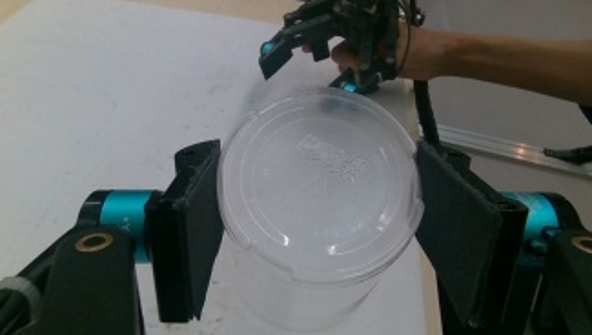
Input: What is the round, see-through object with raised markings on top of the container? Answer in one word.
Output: Lid
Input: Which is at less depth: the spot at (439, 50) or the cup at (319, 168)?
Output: cup at (319, 168)
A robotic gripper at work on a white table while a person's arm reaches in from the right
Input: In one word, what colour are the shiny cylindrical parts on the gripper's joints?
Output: Teal
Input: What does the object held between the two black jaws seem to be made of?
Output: It seems to be made of clear plastic.
